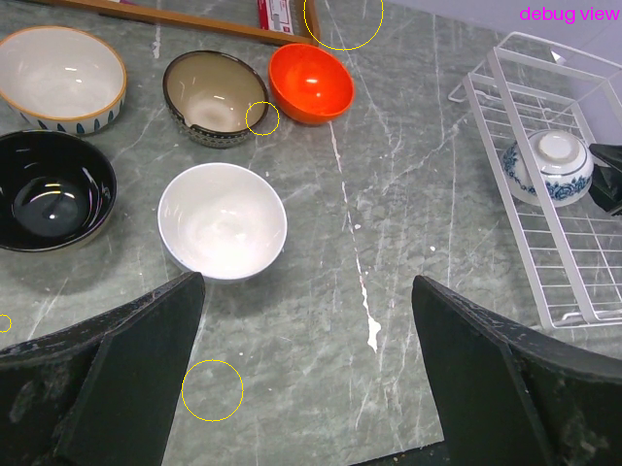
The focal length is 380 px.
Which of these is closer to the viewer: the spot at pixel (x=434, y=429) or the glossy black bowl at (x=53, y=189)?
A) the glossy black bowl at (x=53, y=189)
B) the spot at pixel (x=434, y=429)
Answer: A
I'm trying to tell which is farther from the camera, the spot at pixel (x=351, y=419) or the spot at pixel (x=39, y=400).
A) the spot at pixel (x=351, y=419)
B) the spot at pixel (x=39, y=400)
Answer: A
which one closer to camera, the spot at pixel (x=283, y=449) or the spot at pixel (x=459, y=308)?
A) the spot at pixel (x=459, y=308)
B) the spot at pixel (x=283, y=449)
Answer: A
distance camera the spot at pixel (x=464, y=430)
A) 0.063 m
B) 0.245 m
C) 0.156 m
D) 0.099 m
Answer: D
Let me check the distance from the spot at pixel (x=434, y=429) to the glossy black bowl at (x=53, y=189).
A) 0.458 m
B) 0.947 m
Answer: A
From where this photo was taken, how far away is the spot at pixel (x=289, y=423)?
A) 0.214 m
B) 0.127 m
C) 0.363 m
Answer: C
